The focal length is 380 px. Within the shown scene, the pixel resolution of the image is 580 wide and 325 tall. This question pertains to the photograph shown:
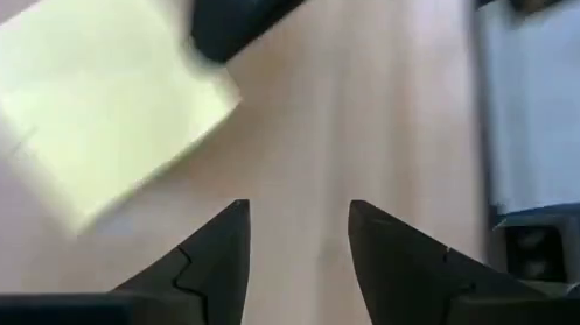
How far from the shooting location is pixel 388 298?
3.26 inches

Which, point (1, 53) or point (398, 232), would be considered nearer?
point (398, 232)

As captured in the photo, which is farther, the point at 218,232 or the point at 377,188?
the point at 377,188

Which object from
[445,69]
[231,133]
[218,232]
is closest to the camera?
[218,232]

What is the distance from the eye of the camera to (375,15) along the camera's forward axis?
272 mm

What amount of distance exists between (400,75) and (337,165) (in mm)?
98

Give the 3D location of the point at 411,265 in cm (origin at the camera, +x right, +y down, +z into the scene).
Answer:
(2.3, 1.9, 7.3)

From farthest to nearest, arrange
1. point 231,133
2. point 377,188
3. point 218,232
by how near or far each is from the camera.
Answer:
point 377,188 → point 231,133 → point 218,232

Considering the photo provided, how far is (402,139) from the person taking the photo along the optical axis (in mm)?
258

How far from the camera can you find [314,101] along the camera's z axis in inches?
8.69

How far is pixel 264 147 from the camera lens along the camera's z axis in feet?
0.639

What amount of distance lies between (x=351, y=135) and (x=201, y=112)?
109mm

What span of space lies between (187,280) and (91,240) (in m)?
0.100

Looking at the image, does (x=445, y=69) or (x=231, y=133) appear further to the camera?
(x=445, y=69)

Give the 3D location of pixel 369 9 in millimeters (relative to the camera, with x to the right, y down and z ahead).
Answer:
(56, -109, 269)

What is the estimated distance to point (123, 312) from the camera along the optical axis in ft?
0.112

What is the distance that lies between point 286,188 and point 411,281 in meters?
0.127

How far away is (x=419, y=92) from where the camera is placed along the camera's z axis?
0.281m

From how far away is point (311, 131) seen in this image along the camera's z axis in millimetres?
215

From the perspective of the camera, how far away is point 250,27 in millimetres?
125

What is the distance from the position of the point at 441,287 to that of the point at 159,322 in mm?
46

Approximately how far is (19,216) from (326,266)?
5.53 inches

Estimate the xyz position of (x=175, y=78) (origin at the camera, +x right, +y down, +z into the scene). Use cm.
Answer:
(-4.6, -3.3, 14.7)
